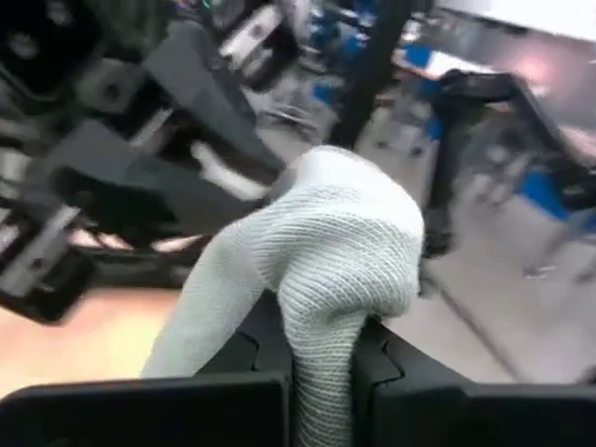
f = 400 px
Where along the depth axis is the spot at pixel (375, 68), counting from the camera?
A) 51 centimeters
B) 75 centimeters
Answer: A)
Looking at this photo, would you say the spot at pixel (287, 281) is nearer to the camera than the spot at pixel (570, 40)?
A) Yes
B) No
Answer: A)
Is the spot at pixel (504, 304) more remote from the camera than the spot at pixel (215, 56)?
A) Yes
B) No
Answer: A)
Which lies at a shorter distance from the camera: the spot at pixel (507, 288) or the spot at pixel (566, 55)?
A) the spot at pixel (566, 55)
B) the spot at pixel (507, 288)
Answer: B)
